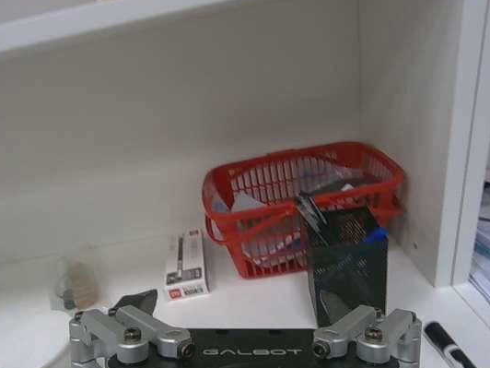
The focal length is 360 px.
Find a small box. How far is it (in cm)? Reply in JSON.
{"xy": [184, 265], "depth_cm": 51.3}
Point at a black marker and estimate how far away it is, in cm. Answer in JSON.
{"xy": [438, 336], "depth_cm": 34.1}
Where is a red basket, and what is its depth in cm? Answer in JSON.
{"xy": [262, 237], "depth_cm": 44.4}
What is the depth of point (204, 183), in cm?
51.4
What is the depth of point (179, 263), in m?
0.520
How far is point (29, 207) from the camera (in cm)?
61.7
